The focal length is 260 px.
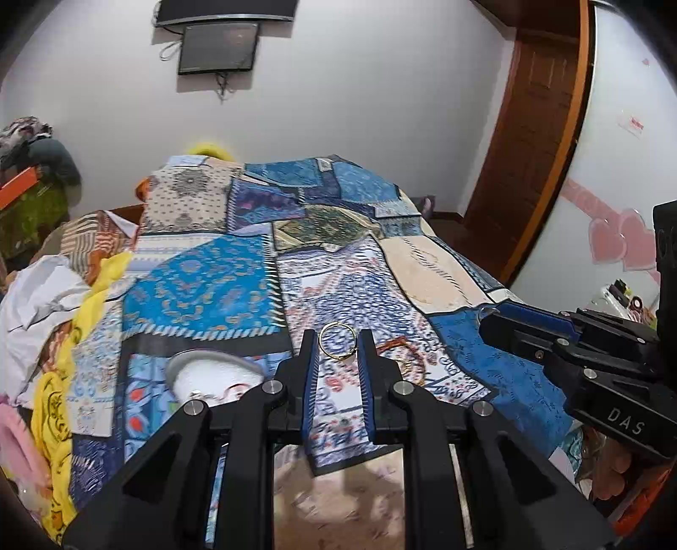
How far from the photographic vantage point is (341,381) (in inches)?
8.62

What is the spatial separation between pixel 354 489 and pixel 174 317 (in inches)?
10.47

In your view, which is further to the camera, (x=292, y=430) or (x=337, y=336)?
(x=337, y=336)

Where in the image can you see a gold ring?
(337,342)

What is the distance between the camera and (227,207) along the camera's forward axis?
0.59m

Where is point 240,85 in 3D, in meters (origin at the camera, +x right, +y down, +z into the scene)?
(-0.516, -0.986, 1.033)

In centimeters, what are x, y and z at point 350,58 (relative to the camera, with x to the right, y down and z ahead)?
(6.5, -122.6, 111.4)

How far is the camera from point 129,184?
1.08 m

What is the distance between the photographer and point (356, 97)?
51.04 inches

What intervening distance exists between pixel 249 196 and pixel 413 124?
1.43 m

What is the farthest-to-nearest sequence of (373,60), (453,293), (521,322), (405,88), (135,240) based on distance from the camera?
1. (405,88)
2. (373,60)
3. (135,240)
4. (453,293)
5. (521,322)

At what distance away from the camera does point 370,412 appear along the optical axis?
2.88 inches

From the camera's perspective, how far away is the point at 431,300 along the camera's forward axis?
0.34 metres

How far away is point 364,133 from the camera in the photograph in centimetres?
147.8

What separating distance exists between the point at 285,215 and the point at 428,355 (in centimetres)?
42.1

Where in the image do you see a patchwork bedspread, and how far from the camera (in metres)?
[203,292], 0.315 metres

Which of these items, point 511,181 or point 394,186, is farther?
point 511,181

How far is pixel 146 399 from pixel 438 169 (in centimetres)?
216.6

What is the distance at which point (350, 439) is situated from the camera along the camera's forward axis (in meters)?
0.17
